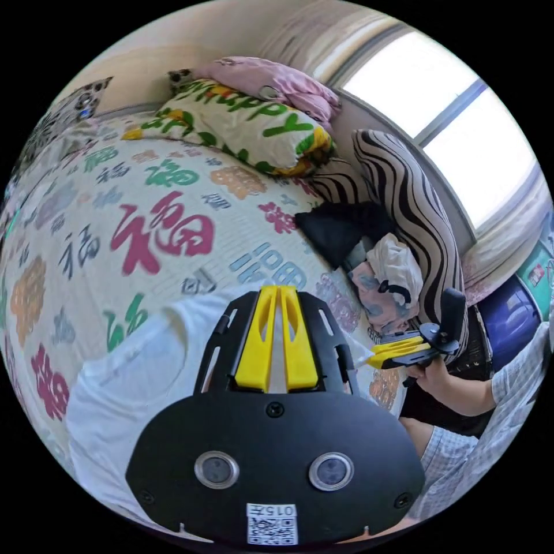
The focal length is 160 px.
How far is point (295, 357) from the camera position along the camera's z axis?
7.0cm

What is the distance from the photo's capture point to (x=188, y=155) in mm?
391

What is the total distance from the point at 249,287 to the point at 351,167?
72.6 centimetres

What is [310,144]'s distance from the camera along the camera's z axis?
1.515 ft

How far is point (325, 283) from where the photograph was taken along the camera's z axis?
0.396m

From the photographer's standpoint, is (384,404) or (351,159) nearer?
(384,404)

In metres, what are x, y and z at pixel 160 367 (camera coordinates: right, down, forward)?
(-0.161, 0.113, 0.163)

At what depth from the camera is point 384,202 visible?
48.5 cm

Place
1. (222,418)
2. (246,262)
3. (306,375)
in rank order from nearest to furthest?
(222,418)
(306,375)
(246,262)

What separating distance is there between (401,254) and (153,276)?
1.874 ft

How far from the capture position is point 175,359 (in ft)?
0.585

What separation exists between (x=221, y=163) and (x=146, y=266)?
1.465 ft

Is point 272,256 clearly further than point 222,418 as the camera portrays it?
Yes

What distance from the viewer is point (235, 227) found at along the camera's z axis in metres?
0.338

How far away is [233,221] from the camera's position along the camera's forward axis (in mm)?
343

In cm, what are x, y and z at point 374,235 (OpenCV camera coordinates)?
(30.2, -15.3, 46.1)

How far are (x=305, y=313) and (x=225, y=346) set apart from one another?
0.049 m

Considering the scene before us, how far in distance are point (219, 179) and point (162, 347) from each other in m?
0.447

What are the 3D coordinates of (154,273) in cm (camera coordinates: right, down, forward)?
(-20.2, -1.5, 21.3)

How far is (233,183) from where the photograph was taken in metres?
0.416

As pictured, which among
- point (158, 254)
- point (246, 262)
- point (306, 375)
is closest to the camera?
point (306, 375)

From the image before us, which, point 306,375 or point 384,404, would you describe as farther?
point 384,404
